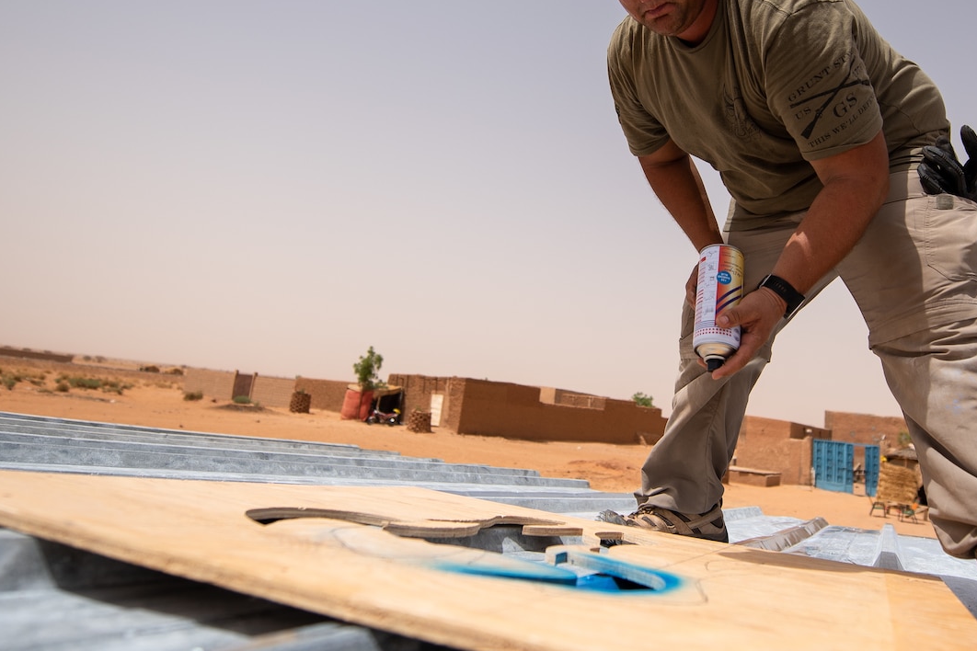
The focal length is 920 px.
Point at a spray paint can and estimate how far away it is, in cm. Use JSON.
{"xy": [714, 302], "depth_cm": 133.3}
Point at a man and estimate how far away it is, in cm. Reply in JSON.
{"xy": [826, 221], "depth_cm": 130.5}
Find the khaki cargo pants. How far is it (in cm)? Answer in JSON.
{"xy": [920, 370], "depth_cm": 126.3}
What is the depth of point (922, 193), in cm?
133.2
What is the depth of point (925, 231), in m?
1.302
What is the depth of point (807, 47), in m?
1.273
